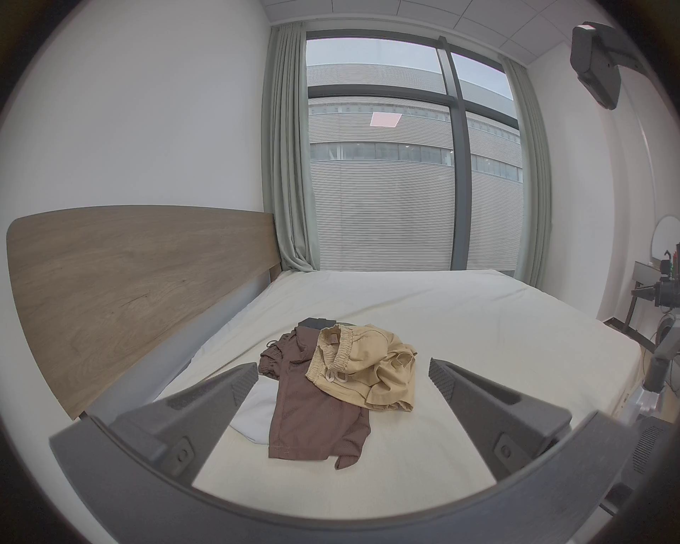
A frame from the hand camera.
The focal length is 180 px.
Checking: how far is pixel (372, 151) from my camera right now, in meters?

Approximately 1.370 m.

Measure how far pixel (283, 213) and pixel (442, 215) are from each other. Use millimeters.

They're about 1390 mm apart.

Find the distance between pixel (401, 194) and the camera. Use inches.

57.9 in or so.

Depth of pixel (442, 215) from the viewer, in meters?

About 1.521 m from the camera.

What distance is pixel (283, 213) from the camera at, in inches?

Pixel (283, 213) sits about 51.1 in away.

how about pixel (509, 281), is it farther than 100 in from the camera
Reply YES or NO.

NO.

